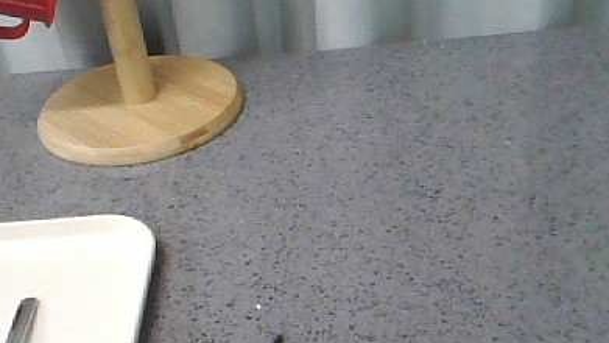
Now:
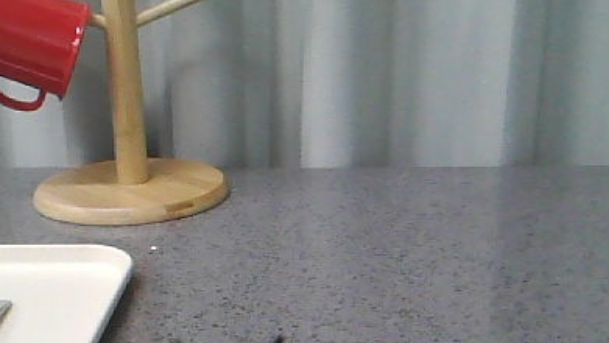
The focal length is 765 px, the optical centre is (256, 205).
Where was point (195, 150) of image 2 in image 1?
[201, 40]
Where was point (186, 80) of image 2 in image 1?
out of view
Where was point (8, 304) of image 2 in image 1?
[36, 305]
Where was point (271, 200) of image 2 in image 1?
[291, 108]
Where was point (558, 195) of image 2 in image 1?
[604, 74]
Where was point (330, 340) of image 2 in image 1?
[369, 333]
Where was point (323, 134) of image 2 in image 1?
[340, 11]
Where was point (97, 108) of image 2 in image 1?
[88, 1]
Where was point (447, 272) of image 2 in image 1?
[487, 215]
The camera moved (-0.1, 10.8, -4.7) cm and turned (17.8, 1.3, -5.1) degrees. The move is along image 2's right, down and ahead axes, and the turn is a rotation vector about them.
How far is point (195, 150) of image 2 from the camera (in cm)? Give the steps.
In image 1: (201, 40)
Lens distortion: small
Without the rotation = (201, 40) rotated by (-17.8, -1.3, 5.1) degrees = (189, 275)
Parallax in y = 275 - 150 = 125 px
Pixels from centre = 275 - 205 = 70 px
Depth = (focal length * move down - pixels from centre * move ahead) / parallax = (765 * 10.8 - 70 * (-4.7)) / 125 = (8262 - (-329)) / 125 = 8591 / 125 = 68.7 cm
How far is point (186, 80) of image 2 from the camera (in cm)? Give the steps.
In image 1: out of view, so can't triangulate
Depth by eye: about 67.4 cm
